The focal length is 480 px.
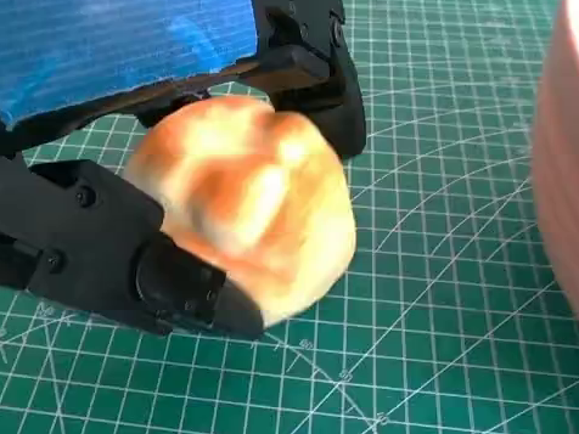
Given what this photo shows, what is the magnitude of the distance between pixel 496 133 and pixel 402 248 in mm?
76

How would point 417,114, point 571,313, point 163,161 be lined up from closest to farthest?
point 163,161 → point 571,313 → point 417,114

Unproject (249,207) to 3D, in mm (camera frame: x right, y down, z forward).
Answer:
(-10, -3, 122)

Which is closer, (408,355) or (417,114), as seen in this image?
(408,355)

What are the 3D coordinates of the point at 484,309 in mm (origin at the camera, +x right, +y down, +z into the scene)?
(65, 31, 163)

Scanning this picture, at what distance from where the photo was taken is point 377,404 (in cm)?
14.6

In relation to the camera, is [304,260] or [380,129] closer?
[304,260]

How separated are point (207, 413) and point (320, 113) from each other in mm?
95

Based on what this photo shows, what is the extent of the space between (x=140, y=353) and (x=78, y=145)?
0.099m

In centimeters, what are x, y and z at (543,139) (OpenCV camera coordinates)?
(6.0, -1.9, 11.5)

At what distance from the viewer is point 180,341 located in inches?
6.10

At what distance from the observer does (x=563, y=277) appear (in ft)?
0.399

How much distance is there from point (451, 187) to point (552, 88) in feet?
0.284

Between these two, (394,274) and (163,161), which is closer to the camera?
(163,161)

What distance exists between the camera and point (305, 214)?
0.132 meters

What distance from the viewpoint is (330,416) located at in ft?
0.472

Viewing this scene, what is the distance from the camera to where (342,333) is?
15.7 cm

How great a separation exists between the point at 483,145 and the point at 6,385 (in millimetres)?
198

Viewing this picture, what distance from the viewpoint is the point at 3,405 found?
14.2 cm

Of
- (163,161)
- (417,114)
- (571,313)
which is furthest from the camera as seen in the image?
(417,114)

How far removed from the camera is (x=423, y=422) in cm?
14.4

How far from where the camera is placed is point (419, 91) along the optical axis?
0.221m

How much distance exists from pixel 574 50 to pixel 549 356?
0.101 m
